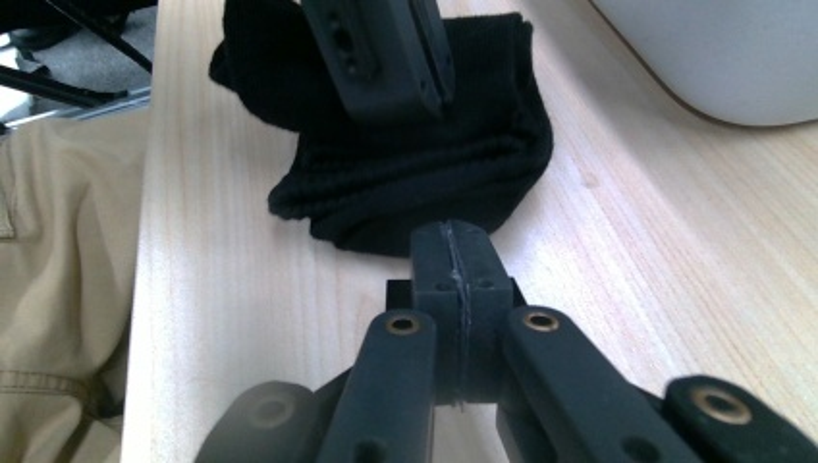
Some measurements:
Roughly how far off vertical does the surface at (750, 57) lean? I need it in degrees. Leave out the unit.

0

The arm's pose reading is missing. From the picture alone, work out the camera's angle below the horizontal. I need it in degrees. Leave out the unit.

59

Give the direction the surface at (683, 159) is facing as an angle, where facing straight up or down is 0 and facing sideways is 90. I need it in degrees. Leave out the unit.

0

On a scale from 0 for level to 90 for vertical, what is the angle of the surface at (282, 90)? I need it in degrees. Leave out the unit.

54

